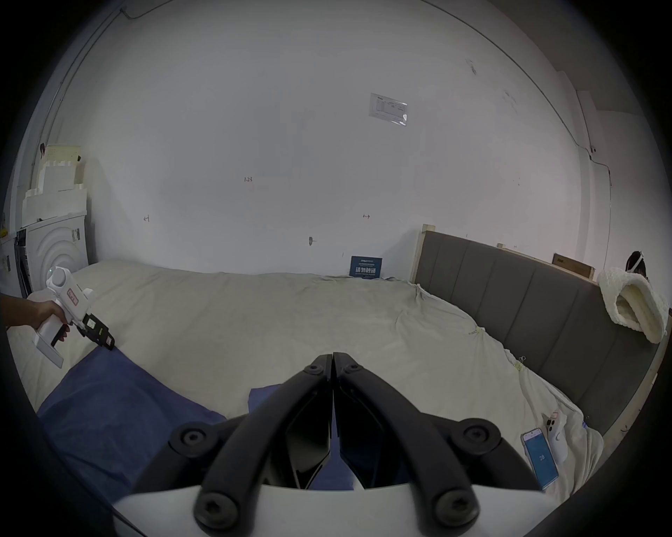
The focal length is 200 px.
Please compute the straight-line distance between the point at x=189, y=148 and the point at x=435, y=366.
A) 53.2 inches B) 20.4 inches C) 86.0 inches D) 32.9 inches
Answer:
A)
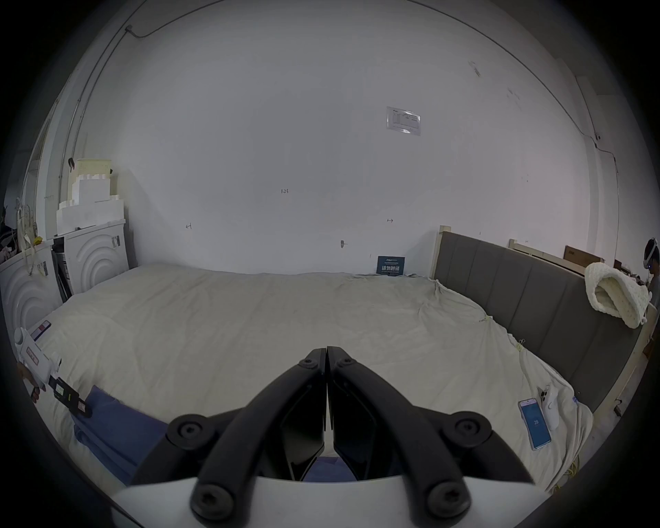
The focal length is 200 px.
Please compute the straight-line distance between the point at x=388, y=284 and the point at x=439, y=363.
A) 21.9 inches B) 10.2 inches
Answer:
A)
